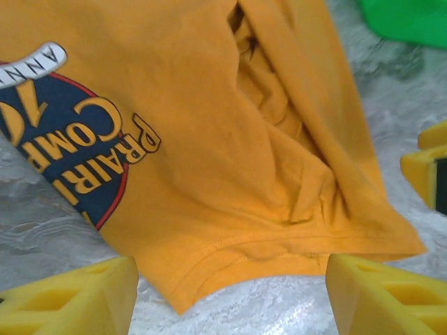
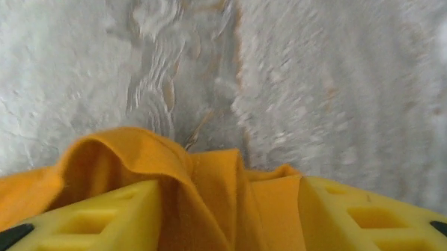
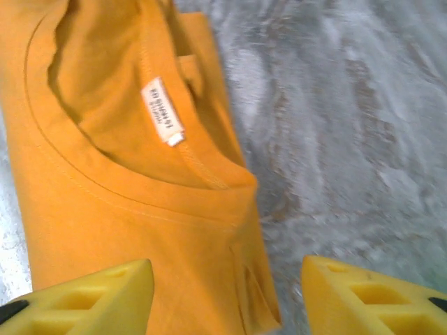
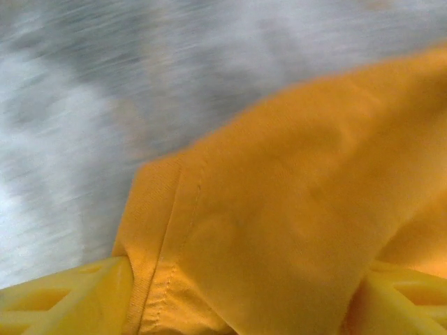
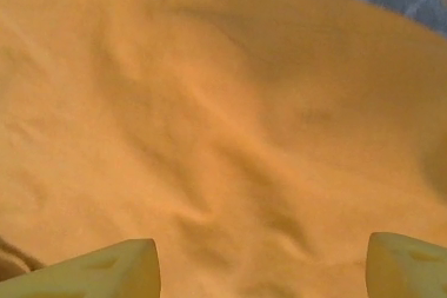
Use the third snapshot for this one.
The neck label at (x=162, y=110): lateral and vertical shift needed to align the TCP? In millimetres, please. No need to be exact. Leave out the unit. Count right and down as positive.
-41, -30
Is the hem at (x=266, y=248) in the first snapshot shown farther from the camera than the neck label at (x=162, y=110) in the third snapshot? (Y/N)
Y
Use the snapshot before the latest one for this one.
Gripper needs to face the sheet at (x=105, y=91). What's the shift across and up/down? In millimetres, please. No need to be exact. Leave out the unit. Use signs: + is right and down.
-39, -57
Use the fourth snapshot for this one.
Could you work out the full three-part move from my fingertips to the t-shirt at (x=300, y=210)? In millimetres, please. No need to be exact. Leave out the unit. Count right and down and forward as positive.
22, -23, 3
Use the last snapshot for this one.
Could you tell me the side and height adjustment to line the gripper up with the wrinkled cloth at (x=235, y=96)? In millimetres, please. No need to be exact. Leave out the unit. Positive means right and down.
-9, -1
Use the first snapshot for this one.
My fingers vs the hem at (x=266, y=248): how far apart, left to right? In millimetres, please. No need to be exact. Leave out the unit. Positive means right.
30
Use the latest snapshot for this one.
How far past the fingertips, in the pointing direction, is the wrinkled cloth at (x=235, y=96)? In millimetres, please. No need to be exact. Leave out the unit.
71
